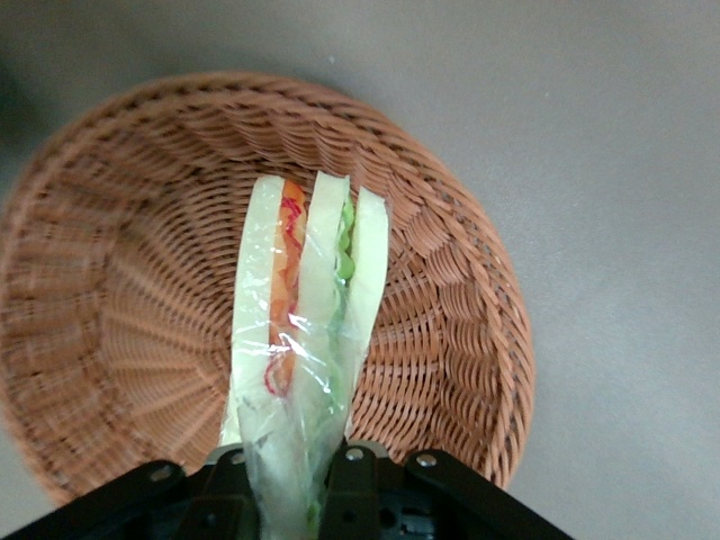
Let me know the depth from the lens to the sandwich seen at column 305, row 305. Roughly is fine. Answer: Somewhere near 15 centimetres.
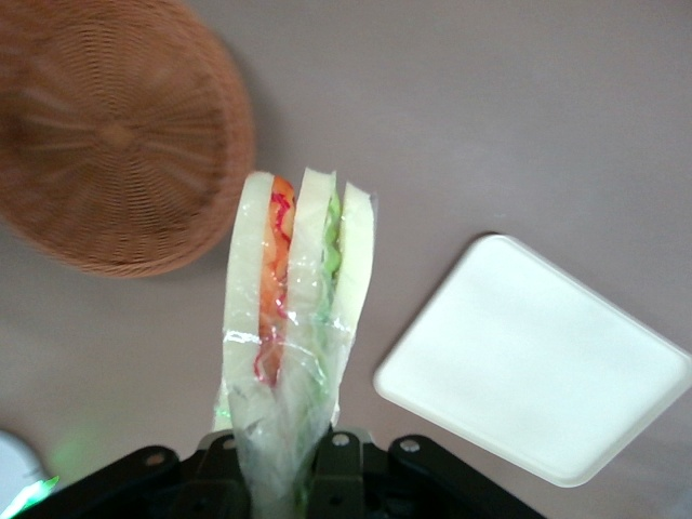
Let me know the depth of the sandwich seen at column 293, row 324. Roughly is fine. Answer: Somewhere near 12 centimetres.
